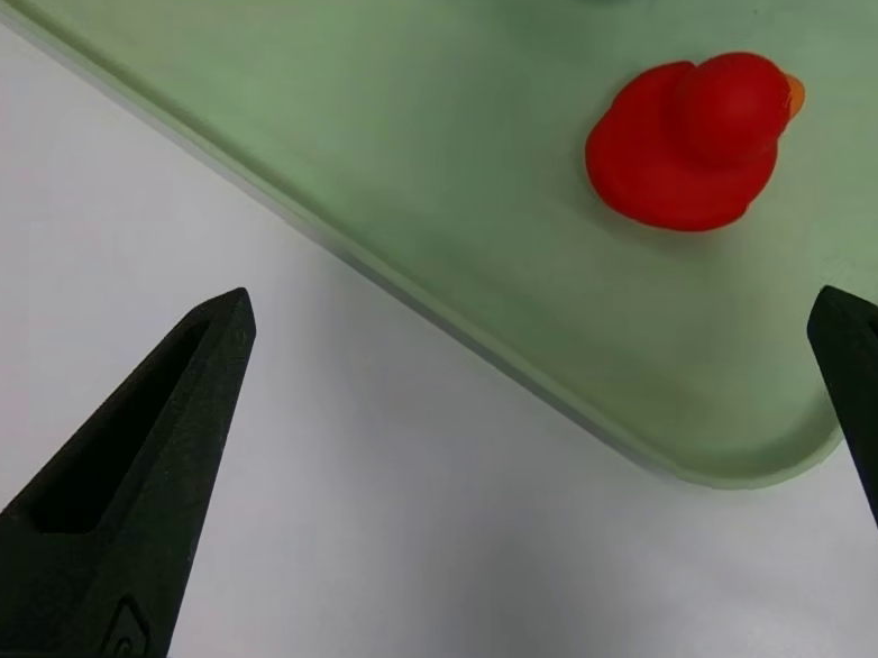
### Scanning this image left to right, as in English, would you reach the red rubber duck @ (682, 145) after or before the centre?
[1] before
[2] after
[2]

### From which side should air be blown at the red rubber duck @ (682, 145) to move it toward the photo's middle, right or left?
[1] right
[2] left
[1]

